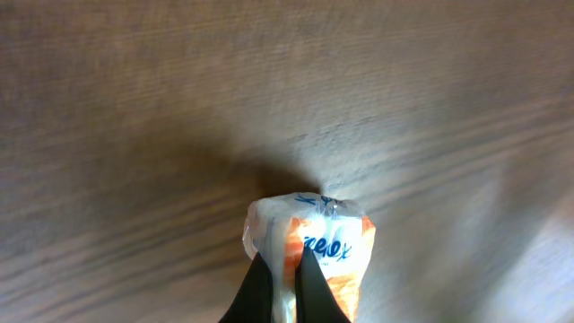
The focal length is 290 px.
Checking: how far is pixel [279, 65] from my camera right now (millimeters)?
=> 104 millimetres
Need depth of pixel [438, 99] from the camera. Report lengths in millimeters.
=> 143 millimetres
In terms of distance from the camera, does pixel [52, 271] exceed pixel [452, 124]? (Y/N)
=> N
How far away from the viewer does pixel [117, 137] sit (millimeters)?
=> 89 millimetres
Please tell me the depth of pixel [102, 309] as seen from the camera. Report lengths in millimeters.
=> 102 millimetres
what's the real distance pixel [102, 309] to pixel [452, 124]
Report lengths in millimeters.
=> 177 millimetres
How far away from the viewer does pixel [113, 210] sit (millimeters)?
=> 95 millimetres
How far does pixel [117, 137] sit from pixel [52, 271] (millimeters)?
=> 48 millimetres
